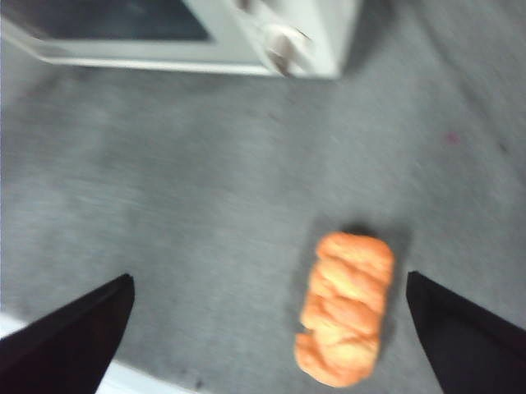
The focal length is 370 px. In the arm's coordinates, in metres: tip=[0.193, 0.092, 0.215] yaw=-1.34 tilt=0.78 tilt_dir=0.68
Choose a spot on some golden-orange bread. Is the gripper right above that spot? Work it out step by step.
Golden-orange bread: pixel (351, 275)
Going straight down, the gripper lands at: (355, 302)
Offset right in the image ≈ -0.001 m
Offset up in the image ≈ 0.018 m
Image right, in the arm's axes = (cos(yaw), sin(yaw)) = (cos(-1.34), sin(-1.34)) = (0.229, -0.973)
Image up, in the arm's axes = (-sin(yaw), cos(yaw)) = (0.973, 0.229)
Move = offset right · image right + offset up · image up = -0.001 · (0.229, -0.973) + 0.018 · (0.973, 0.229) = (0.017, 0.005) m
Goal = tip + move = (0.193, 0.092) + (0.017, 0.005) = (0.210, 0.097) m
Distance to move = √(0.017² + 0.005²) = 0.018 m
Lined up (within 0.02 m)? 0.018 < 0.02, so yes
